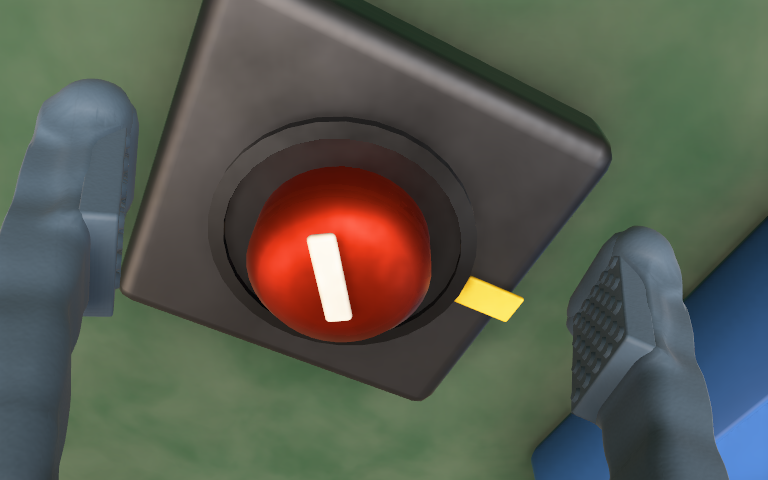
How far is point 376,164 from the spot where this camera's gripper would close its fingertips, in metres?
0.048

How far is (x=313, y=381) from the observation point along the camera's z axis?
282 millimetres

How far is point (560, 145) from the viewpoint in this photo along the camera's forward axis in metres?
0.181

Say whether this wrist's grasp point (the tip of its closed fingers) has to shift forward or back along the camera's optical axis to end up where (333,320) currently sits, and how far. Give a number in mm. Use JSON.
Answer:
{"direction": "forward", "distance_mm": 41}

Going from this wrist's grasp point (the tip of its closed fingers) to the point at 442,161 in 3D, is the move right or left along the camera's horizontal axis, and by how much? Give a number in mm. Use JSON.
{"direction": "right", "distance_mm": 19}

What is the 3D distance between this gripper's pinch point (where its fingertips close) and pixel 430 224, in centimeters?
5.8

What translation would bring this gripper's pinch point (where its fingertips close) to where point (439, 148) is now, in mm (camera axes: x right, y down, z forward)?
(19, -21, 47)

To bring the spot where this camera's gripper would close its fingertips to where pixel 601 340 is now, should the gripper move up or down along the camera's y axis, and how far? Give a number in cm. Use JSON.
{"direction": "down", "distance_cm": 2.5}

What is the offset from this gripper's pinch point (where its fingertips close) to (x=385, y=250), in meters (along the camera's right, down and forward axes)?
(0.002, 0.009, 0.035)

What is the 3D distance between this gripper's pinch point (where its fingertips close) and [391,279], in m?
0.043

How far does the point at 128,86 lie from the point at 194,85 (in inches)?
1.79

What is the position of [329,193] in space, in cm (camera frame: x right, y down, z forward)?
(-1.5, -1.3, 16.9)

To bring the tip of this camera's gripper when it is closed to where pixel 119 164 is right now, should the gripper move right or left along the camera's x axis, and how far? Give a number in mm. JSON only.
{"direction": "left", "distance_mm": 43}

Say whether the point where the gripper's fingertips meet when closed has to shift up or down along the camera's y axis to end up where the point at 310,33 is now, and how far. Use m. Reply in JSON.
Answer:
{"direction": "up", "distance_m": 0.049}

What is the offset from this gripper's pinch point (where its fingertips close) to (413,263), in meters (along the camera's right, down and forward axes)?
(0.010, 0.013, 0.039)

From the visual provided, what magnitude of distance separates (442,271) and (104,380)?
0.181m

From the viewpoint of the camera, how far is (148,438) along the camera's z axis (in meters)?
0.309

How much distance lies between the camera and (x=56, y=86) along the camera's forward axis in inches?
8.11

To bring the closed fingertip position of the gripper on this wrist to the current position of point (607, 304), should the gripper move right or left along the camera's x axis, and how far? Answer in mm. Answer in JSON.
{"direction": "right", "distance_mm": 46}

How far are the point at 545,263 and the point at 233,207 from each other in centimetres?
12.4
